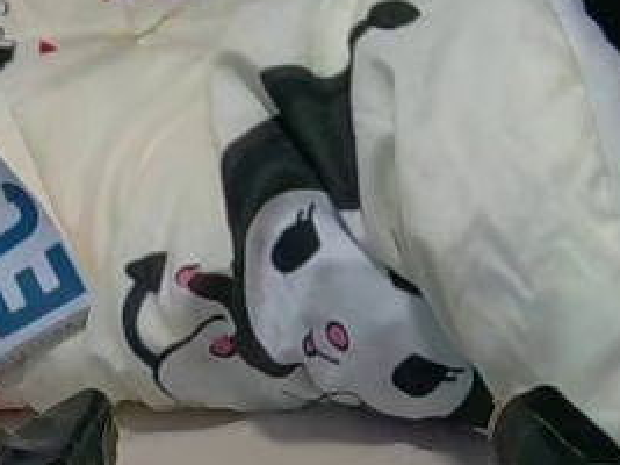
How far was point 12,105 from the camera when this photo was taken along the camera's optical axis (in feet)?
1.523

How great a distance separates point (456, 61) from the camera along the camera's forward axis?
332 millimetres

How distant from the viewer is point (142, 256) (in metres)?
0.365

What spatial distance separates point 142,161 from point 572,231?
19.0cm

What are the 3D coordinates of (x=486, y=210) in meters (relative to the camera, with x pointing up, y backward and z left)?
(0.006, -0.301, -0.054)

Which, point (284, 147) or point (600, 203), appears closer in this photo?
point (600, 203)

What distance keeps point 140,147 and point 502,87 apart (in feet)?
0.547

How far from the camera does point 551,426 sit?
9.3 centimetres

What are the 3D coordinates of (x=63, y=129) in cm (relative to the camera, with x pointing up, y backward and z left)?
(4.9, -44.5, 11.7)

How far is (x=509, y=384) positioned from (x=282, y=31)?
166 mm

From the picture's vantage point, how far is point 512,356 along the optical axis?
295 mm

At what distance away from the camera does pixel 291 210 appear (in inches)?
13.60

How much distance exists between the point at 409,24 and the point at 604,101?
0.248ft

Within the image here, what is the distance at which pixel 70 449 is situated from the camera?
83 millimetres

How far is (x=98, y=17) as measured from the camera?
2.799ft

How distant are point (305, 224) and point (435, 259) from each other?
0.056 m

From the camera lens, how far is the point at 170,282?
350 millimetres

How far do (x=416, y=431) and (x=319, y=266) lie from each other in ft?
0.263

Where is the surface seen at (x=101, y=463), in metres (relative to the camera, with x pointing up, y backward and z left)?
(-0.024, -0.096, 0.022)

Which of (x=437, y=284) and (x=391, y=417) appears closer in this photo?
(x=437, y=284)
